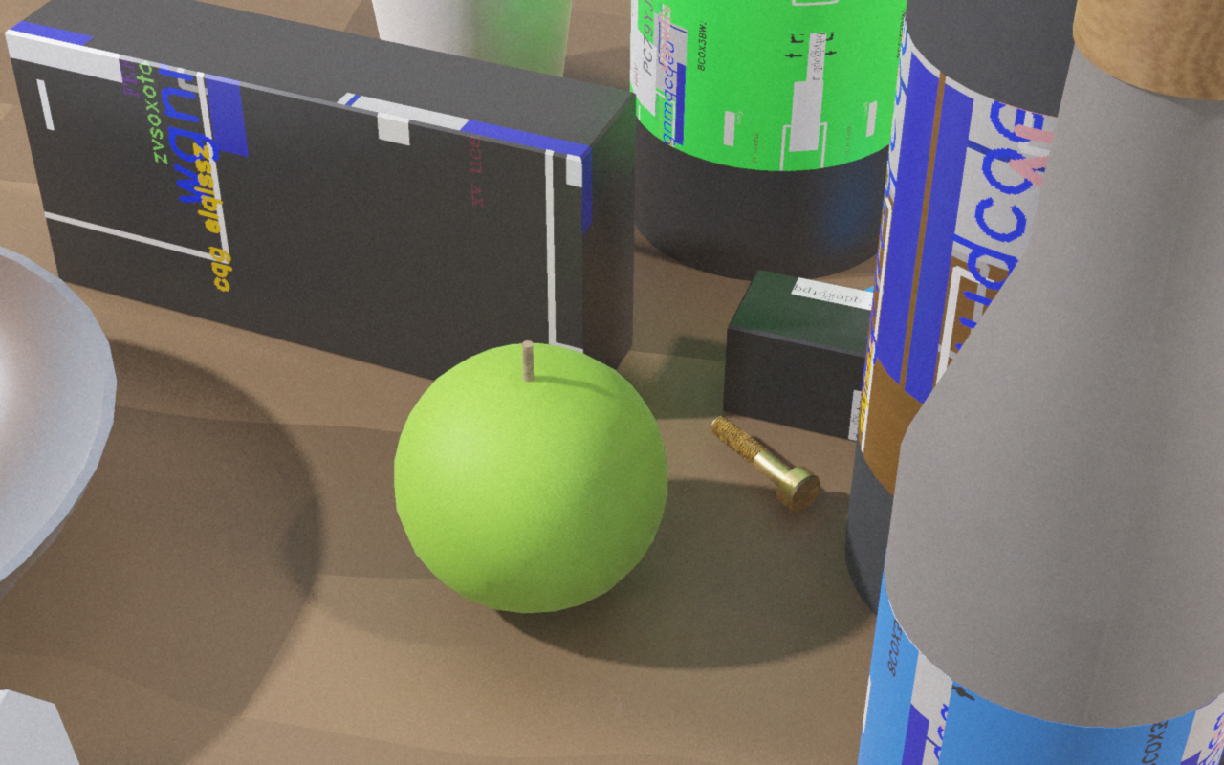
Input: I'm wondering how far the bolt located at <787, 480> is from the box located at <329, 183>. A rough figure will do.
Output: It comes to 15 cm.
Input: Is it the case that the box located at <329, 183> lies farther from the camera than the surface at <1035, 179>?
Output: Yes
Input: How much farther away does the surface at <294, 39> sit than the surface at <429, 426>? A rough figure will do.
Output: Close to 8 cm.
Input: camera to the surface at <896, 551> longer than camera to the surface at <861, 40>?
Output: No
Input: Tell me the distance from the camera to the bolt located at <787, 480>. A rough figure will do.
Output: Looks like 48 cm.
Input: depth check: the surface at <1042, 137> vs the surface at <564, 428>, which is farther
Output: The surface at <564, 428>.
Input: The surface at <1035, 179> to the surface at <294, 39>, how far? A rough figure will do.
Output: ~23 cm
